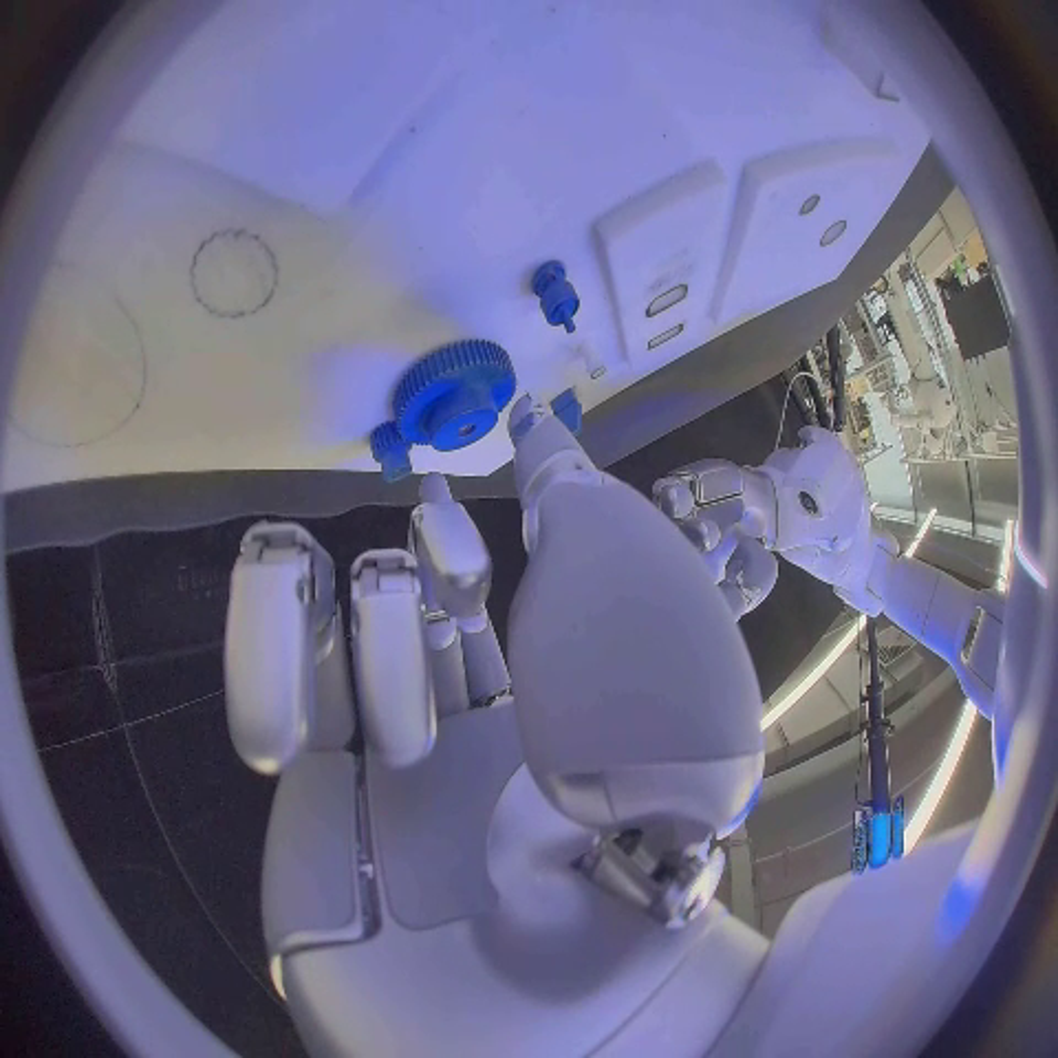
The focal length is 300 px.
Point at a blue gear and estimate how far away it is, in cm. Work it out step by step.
Location: (452, 395)
Opposite edges: (398, 424), (512, 367)
Apparent size = sqrt((512 - 398)^2 + (424 - 367)^2) = 127 px
Physical size ≈ 5.6 cm
Distance from the camera = focal length * physical size / apparent size = 300 * 5.6 / 127 = 13.2 cm
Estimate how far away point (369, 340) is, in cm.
8.8
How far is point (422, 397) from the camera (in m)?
0.12
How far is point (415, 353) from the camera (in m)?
0.10
